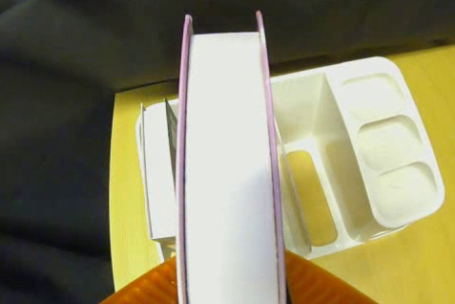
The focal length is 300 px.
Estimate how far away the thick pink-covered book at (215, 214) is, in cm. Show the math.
Physical size ≈ 3.7 cm
Edge pixels: (178, 216), (280, 211)
Size in pixels = √((280 - 178)² + (216 - 211)²) = 102 px
Depth = focal length × physical size / size in pixels = 300 × 3.7 / 102 = 10.9 cm
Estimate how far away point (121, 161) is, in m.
0.508
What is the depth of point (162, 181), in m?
0.257
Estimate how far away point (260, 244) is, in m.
0.099
